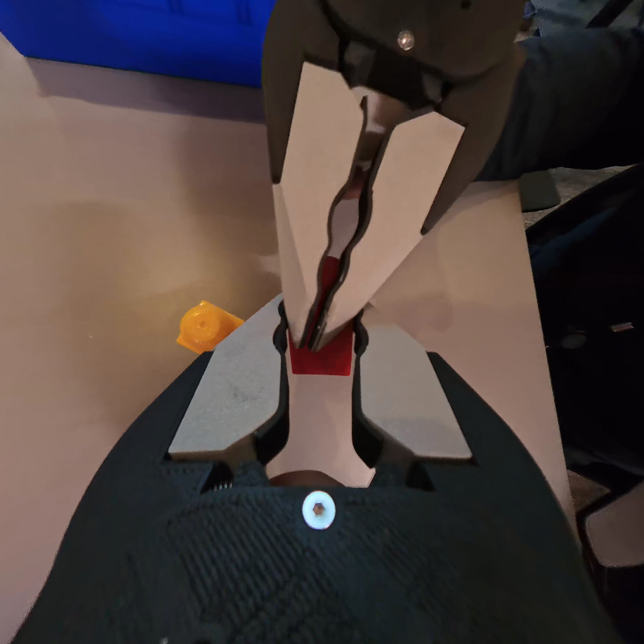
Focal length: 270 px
Need to know the nearer one: the spot at pixel (x=16, y=311) or the spot at pixel (x=232, y=139).
The spot at pixel (x=16, y=311).
Camera-to-spot at pixel (x=546, y=172) range? Answer in centimetres. No need to be exact.
50 centimetres.
Give me the depth of the spot at pixel (x=601, y=232). Answer in centimetres. No need to be exact.
33 centimetres.
Give me the depth of the spot at pixel (x=260, y=284). Answer in centimetres. No need to be exact.
22 centimetres.
